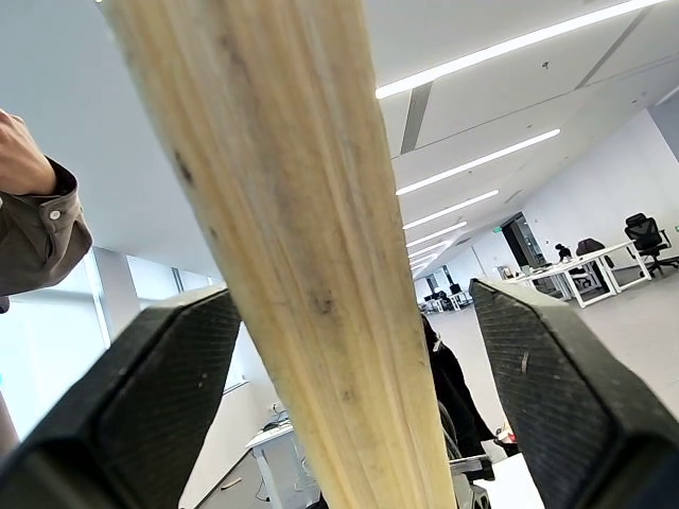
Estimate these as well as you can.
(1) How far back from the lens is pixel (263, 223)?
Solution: 2.5 inches
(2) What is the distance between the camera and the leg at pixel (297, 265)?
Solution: 2.8 inches
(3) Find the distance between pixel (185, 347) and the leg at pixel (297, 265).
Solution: 1.2 inches
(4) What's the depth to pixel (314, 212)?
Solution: 2.6 inches
